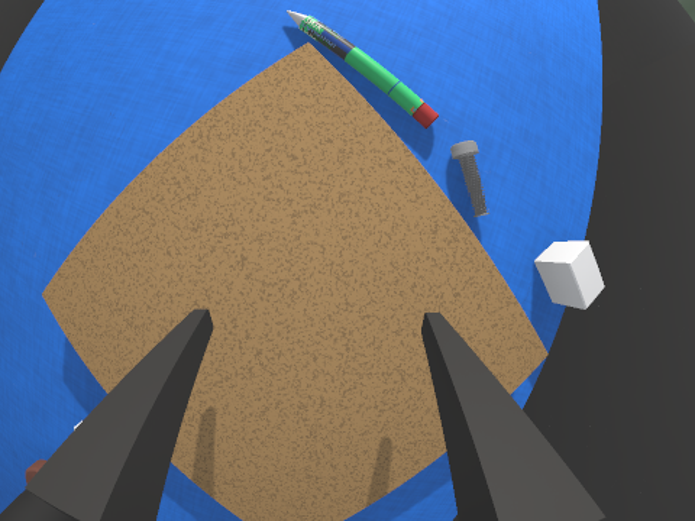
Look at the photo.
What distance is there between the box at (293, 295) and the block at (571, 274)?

0.179 m

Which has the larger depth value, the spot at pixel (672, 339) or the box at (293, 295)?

the spot at pixel (672, 339)

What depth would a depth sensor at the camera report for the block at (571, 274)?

0.178 m

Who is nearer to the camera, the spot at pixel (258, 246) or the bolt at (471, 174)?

the spot at pixel (258, 246)

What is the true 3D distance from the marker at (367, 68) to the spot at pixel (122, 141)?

0.180 m

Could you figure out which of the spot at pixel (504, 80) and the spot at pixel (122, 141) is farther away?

the spot at pixel (504, 80)

